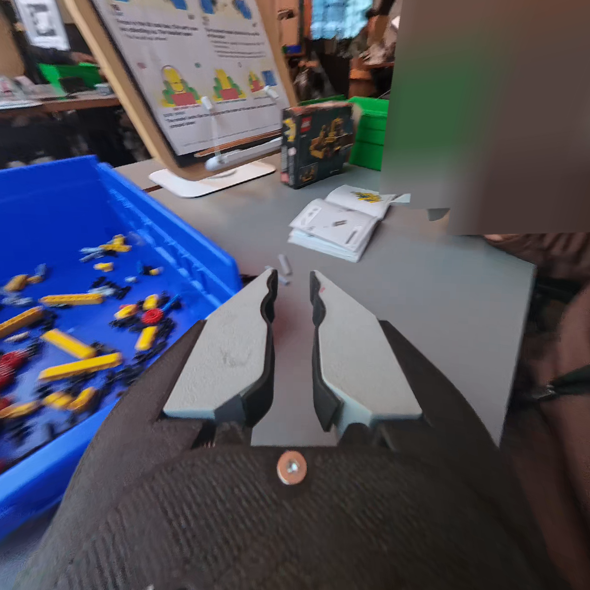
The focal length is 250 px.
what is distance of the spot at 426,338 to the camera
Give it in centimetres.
Approximately 24 cm.

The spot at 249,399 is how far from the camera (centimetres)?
About 7 cm from the camera.

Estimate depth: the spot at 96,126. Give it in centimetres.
Roughly 139 cm.

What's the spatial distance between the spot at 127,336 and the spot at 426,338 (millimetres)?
About 282 mm, straight-line.

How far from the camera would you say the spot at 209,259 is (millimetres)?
About 169 mm.

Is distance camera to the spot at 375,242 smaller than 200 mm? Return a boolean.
false

